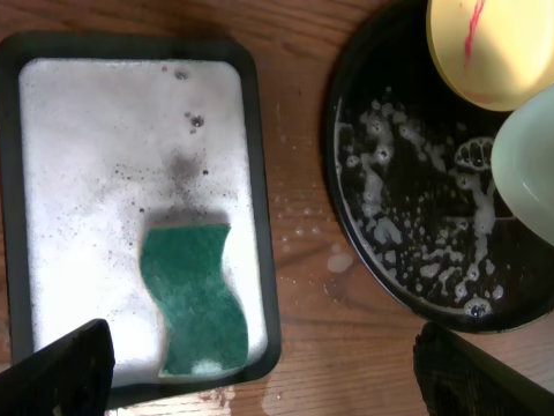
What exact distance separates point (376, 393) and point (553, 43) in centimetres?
40.6

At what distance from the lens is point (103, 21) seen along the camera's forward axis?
0.998 ft

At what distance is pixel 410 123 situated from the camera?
1.252 feet

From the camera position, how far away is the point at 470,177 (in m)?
0.399

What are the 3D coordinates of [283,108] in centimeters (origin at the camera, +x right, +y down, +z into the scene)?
(0.6, -9.3, 34.9)

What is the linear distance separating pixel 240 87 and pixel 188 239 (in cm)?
13.9

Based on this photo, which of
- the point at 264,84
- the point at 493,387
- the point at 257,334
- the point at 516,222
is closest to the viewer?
the point at 493,387

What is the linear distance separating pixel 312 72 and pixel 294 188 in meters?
0.114

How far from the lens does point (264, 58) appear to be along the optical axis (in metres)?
0.346

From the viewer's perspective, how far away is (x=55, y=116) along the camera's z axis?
278 mm

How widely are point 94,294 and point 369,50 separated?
331 mm

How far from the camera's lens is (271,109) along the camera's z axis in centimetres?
34.6

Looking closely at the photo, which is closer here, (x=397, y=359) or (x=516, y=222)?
(x=397, y=359)

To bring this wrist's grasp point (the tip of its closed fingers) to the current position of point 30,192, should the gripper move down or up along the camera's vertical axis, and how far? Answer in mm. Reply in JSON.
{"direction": "up", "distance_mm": 45}

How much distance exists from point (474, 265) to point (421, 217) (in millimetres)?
80

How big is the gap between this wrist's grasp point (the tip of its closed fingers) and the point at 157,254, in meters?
0.201

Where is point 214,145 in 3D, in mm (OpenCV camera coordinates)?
(-53, -53, 313)

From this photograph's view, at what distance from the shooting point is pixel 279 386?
0.332m

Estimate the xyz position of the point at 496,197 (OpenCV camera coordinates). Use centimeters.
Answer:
(23.7, -1.2, 40.8)

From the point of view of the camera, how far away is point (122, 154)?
292 mm

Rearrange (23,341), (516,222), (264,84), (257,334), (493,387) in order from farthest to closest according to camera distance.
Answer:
(516,222), (264,84), (257,334), (23,341), (493,387)

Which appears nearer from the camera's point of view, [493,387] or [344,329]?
[493,387]

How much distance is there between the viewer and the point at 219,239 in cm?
29.8

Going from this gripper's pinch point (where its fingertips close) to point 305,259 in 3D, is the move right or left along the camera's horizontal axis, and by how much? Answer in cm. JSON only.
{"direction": "right", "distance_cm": 3.0}

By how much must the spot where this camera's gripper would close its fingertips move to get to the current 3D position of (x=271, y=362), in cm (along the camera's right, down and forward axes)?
(-0.1, 9.4, 21.5)

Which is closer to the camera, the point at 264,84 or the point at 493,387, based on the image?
the point at 493,387

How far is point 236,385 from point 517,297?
1.022ft
